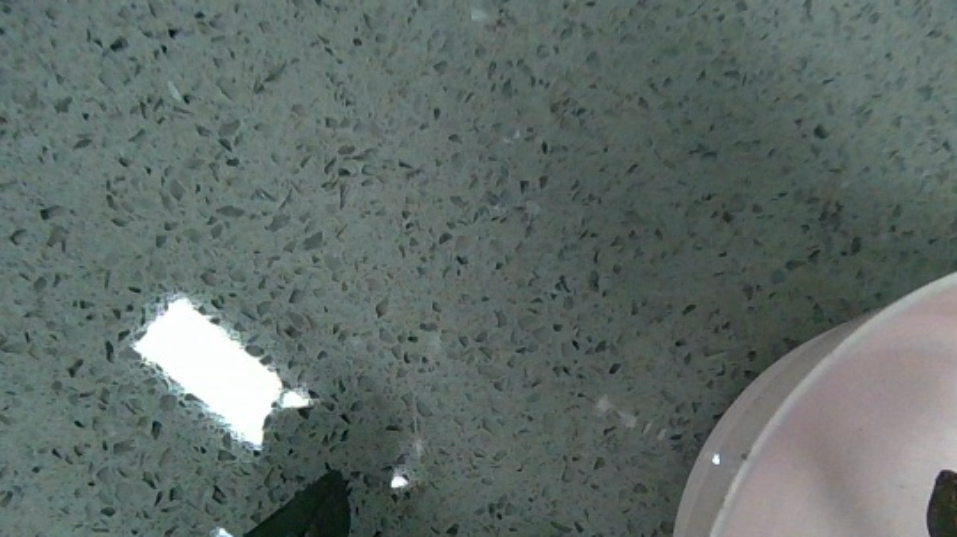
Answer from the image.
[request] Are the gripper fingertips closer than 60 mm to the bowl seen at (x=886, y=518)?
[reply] No.
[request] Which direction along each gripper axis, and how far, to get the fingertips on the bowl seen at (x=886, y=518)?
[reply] Right: 57 mm, down: 36 mm and forward: 30 mm.
